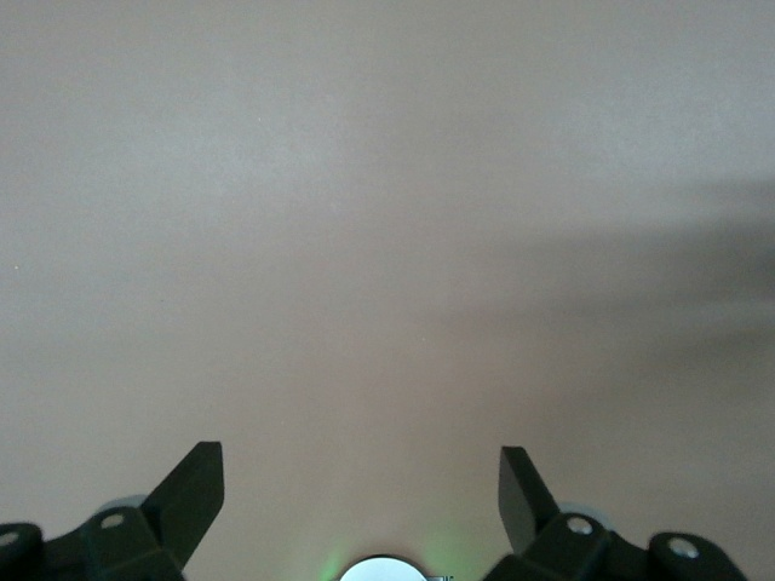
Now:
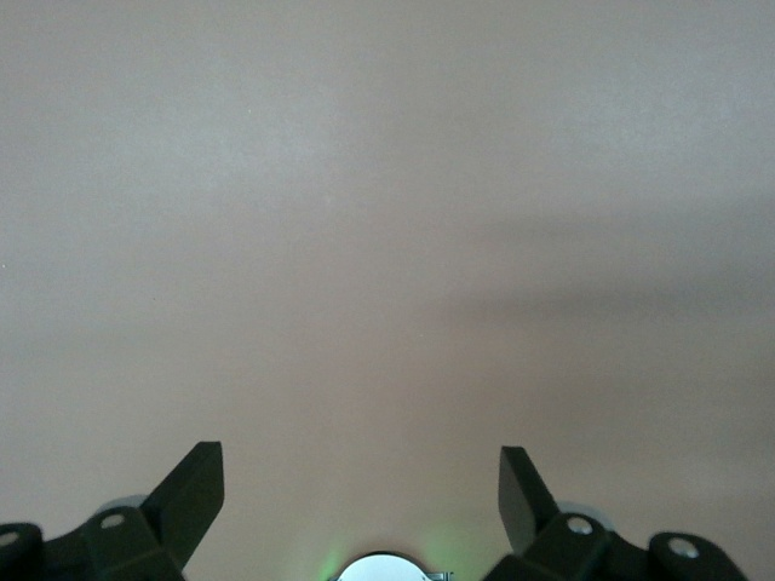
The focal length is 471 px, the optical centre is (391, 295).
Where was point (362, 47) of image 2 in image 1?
[369, 59]
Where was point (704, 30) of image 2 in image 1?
[696, 47]
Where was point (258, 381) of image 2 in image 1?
[263, 383]
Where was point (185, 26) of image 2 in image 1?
[199, 36]
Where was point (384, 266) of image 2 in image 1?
[388, 271]
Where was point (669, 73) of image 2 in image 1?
[663, 87]
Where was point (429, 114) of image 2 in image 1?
[433, 124]
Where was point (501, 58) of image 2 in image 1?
[503, 71]
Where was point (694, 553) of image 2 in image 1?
on the gripper
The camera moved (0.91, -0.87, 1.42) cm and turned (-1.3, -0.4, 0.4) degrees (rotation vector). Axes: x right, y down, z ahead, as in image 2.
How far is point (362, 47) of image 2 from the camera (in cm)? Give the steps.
Same point in image 1: (369, 59)
Lens distortion: small
With the camera's turn undone = (369, 59) rotated by (1.3, 0.4, -0.4) degrees = (370, 46)
Disparity in x = 370 - 362 = 8 px, too small to triangulate
Depth by eye ~ 54.0 cm
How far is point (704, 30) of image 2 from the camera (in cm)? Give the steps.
Same point in image 1: (696, 47)
Lens distortion: small
With the camera's turn undone = (696, 47) rotated by (1.3, 0.4, -0.4) degrees = (703, 30)
Disparity in x = 703 - 704 = -1 px, too small to triangulate
Depth by eye ~ 53.1 cm
